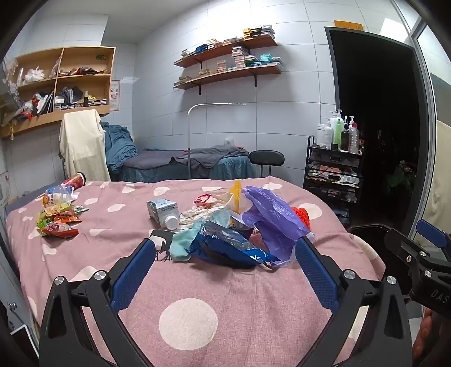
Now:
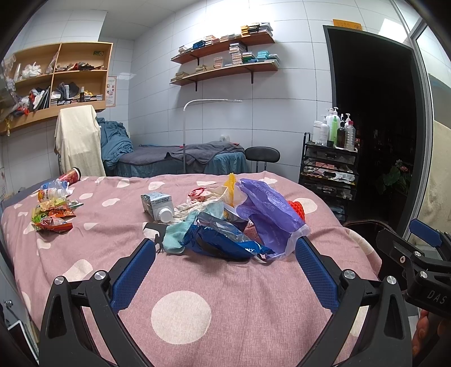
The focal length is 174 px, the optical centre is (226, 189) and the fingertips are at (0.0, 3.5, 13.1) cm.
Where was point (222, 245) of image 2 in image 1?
[228, 253]
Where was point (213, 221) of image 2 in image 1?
[219, 230]
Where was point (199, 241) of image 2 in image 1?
[206, 249]
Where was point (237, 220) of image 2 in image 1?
[243, 228]
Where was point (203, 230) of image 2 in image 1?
[209, 239]
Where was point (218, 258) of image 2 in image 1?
[224, 265]
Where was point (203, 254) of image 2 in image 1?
[209, 261]
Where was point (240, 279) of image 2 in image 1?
[246, 286]
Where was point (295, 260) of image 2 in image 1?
[300, 267]
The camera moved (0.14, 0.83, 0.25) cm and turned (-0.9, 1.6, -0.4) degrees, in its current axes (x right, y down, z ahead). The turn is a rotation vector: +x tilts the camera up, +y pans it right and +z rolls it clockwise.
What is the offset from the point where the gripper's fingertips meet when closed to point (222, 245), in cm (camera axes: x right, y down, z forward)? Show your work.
Same point in image 1: (228, 253)
Lens distortion: small
With the camera's turn undone = (228, 253) rotated by (0.9, -1.6, 0.4) degrees = (223, 250)
Parallax in y = 250 − 245 = 5 px, too small to triangulate
Depth by eye ≈ 21.4 cm
Right of the camera ≈ -0.5 cm
Down from the camera ≈ 7.1 cm
Offset = (right, down, depth) − fingertips = (-0.5, 7.1, 21.4) − (0.0, 3.5, 13.1) = (-0.5, 3.6, 8.3) cm
Between the fingers? no
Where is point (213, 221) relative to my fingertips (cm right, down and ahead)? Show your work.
Same point in image 1: (219, 230)
Lens distortion: small
With the camera's turn undone = (219, 230) rotated by (0.9, -1.6, 0.4) degrees = (214, 227)
Parallax in y = 227 − 221 = 6 px, too small to triangulate
Depth by eye ≈ 22.0 cm
Right of the camera = (x − centre x) × depth / focal length = (213 − 226) × 22.0 / 174 = -1.6 cm
Down from the camera = (y − centre y) × depth / focal length = (221 − 189) × 22.0 / 174 = 4.0 cm
Offset = (right, down, depth) − fingertips = (-1.6, 4.0, 22.0) − (0.0, 3.5, 13.1) = (-1.6, 0.5, 8.9) cm
Between the fingers? no
